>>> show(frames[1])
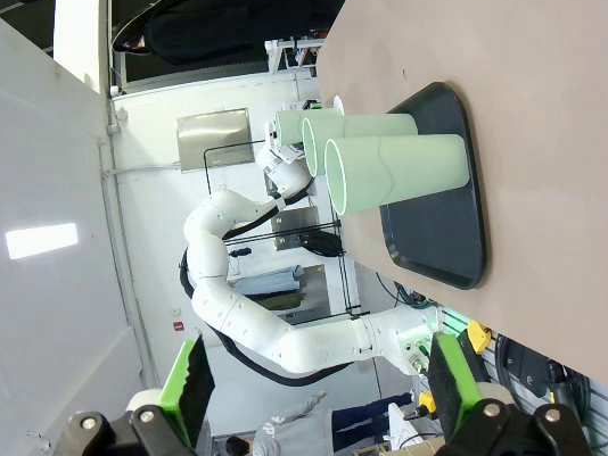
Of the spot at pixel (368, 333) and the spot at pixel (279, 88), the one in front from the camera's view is the spot at pixel (368, 333).
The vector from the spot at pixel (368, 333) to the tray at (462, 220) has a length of 55 centimetres.
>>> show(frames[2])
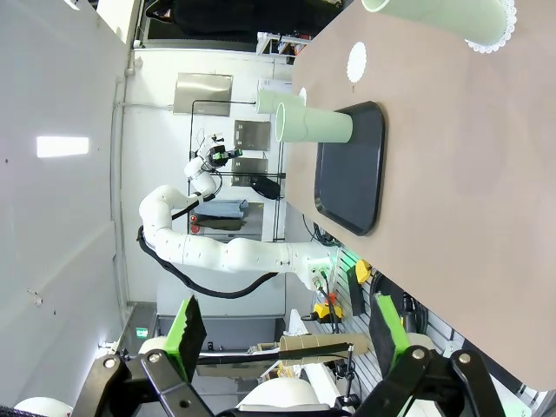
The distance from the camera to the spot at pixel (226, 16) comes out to 208 centimetres.
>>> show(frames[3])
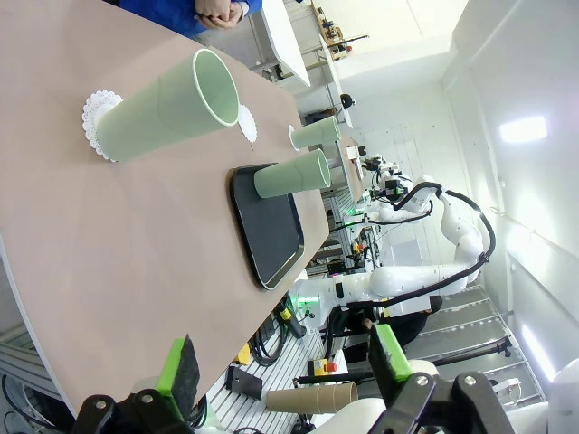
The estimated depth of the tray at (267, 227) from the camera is 74 centimetres.
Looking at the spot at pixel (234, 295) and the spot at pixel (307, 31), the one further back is the spot at pixel (307, 31).
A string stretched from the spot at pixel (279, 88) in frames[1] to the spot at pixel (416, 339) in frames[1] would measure 387 centimetres.
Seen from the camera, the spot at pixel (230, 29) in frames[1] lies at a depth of 222 centimetres.
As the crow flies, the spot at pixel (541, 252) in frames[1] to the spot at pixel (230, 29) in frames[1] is 232 centimetres.
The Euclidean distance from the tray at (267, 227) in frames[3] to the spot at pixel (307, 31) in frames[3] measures 424 centimetres.
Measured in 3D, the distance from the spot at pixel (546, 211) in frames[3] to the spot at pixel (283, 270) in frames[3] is 311 centimetres.
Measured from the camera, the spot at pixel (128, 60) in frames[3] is 40 centimetres away.
